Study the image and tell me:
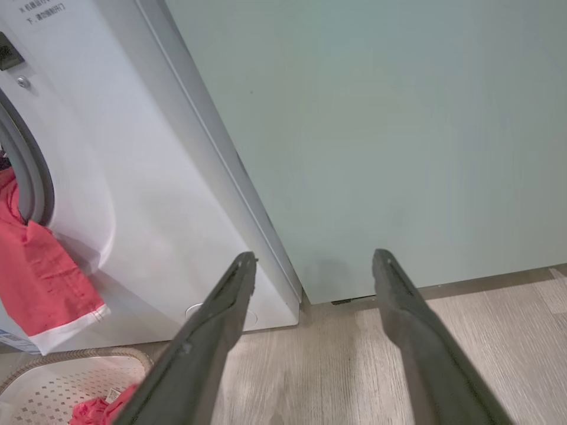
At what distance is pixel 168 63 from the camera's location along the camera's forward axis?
0.215 meters

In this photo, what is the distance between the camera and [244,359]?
0.507 metres

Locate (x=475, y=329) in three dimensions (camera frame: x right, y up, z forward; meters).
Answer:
(0.299, -0.184, 0.418)

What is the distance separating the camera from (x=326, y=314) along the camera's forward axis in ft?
1.689

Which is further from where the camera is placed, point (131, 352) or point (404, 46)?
point (131, 352)

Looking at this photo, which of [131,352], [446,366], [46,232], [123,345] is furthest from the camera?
[123,345]

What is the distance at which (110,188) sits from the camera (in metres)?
0.282

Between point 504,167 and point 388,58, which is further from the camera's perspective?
point 504,167

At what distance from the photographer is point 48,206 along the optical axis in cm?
33.4

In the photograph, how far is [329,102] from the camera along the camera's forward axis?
0.218 meters

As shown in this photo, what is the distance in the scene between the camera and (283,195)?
286 mm

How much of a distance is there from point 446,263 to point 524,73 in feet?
0.804

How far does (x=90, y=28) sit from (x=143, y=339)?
1.682 ft

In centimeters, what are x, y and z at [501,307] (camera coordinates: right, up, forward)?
(35.1, -15.4, 42.7)

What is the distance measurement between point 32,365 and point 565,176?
74.2 cm

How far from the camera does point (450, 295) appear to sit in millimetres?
466

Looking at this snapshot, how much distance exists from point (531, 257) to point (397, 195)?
0.788ft

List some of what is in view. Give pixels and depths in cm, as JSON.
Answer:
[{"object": "washing machine", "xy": [129, 177], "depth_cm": 27.2}, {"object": "pale green cabinet", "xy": [436, 129], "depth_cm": 22.9}]
